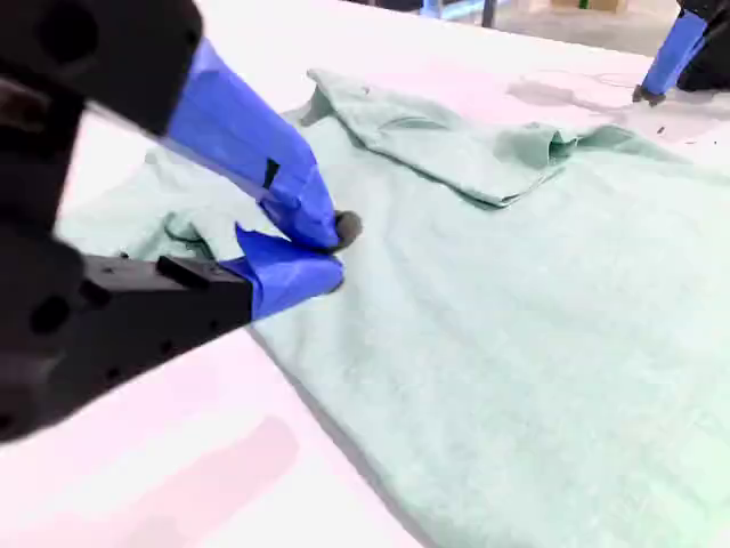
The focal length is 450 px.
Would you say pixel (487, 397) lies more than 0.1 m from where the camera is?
No
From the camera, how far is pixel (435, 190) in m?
About 0.093 m
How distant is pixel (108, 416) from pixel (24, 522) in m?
About 0.014 m
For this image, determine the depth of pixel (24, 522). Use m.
About 0.052 m
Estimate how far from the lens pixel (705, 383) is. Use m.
About 0.058 m
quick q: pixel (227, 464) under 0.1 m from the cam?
Yes
